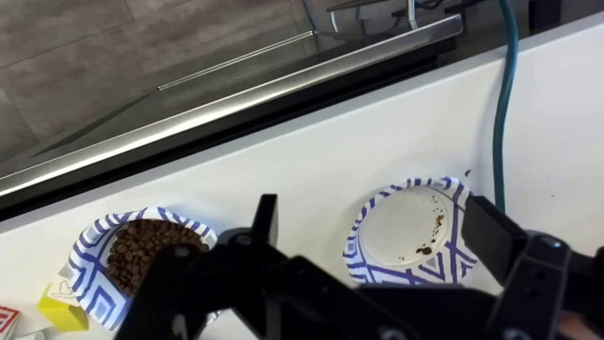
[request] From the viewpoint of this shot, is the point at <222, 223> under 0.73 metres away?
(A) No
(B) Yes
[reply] (B) Yes
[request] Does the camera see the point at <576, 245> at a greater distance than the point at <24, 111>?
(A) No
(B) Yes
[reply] (A) No
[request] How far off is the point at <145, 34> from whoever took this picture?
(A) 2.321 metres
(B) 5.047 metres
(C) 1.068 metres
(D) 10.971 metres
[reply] (C) 1.068 metres
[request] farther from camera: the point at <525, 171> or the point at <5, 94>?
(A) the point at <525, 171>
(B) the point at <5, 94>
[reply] (B) the point at <5, 94>
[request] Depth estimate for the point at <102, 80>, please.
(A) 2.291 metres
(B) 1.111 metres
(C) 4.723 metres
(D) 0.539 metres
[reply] (B) 1.111 metres
